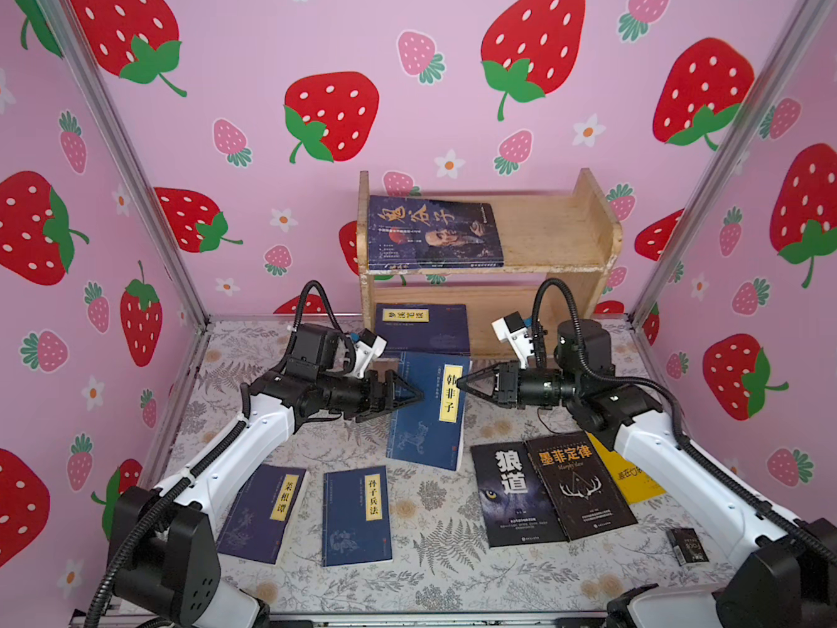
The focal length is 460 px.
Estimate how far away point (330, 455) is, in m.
0.984
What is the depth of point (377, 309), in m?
0.936
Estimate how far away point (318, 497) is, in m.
0.920
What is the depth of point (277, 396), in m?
0.592
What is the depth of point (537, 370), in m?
0.681
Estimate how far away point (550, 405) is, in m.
0.677
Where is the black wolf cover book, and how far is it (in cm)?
(517, 508), 89.1 cm
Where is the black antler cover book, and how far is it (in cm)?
(583, 497), 90.0 cm
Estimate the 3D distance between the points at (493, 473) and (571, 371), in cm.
37.7
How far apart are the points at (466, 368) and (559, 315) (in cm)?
31.4
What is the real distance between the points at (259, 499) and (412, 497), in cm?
30.4
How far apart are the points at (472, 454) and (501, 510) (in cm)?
13.0
